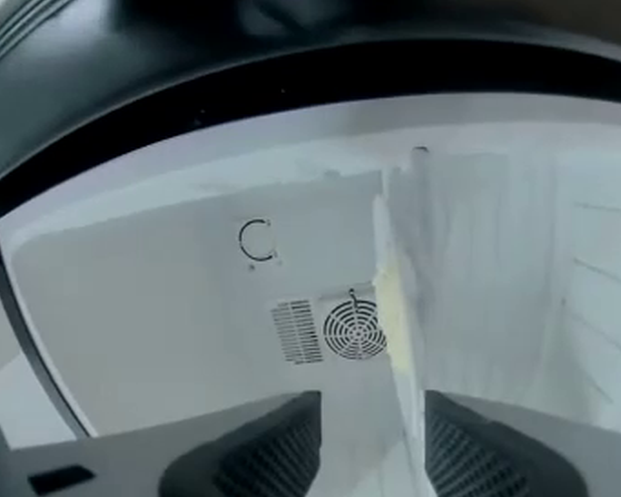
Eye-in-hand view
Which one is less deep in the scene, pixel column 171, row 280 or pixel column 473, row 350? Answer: pixel column 473, row 350
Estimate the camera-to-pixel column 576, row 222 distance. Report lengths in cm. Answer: 19.2 centimeters
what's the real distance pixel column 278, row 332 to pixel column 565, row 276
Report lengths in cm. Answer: 33.7 centimeters
